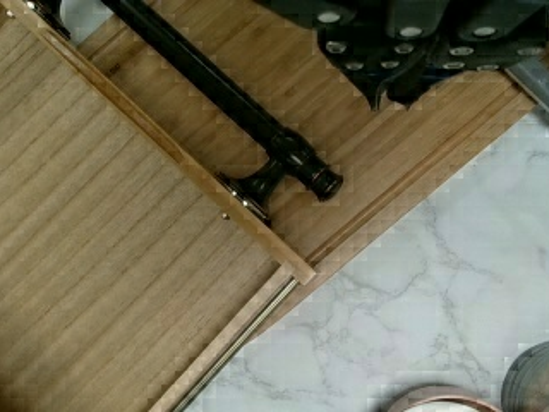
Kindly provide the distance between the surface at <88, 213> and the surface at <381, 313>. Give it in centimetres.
25.9 centimetres or so.

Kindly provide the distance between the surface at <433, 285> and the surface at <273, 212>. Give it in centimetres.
14.4 centimetres or so.

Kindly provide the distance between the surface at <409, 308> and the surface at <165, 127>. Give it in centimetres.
25.5 centimetres or so.

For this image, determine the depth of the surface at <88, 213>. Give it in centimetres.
About 45.3 centimetres.

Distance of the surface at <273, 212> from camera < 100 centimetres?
Yes

